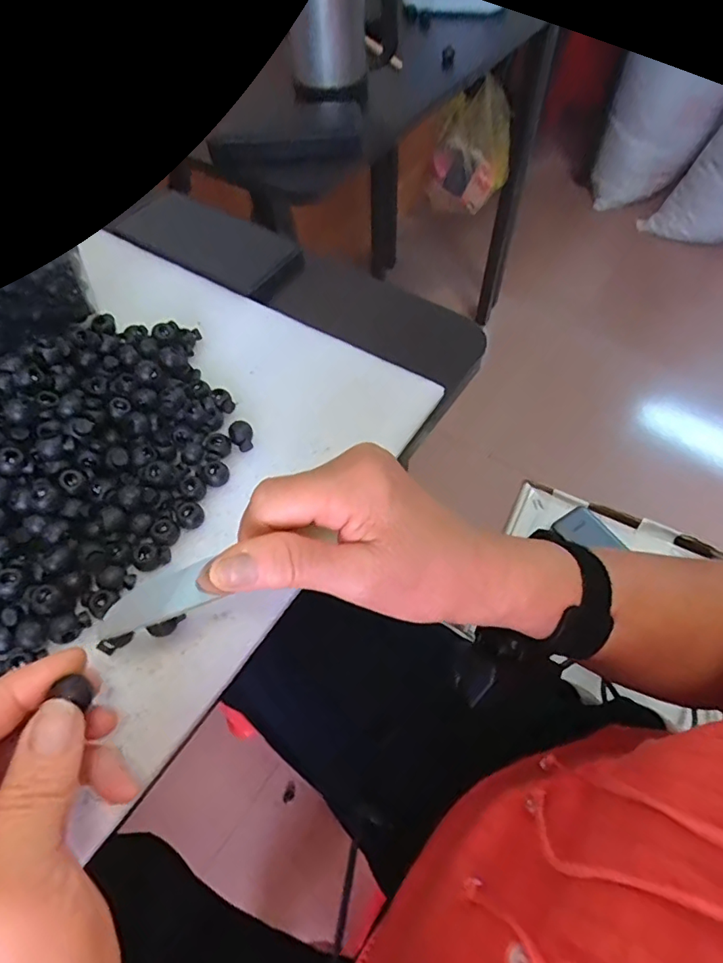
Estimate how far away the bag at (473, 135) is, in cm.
104.7
